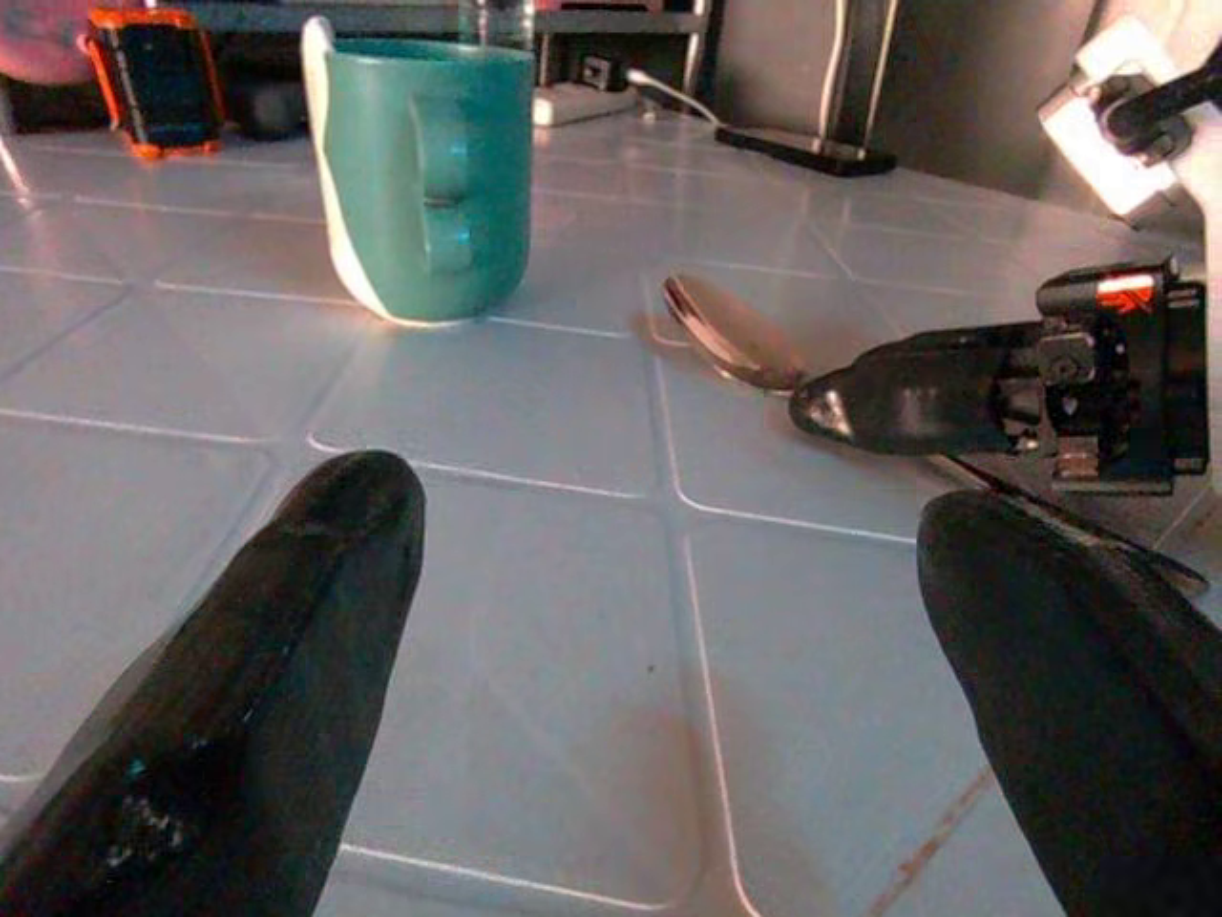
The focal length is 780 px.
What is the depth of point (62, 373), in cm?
25.0
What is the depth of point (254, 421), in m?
0.231
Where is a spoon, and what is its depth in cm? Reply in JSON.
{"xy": [726, 335], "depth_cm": 27.1}
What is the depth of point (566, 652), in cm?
16.3
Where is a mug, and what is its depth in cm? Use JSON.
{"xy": [419, 182], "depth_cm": 25.4}
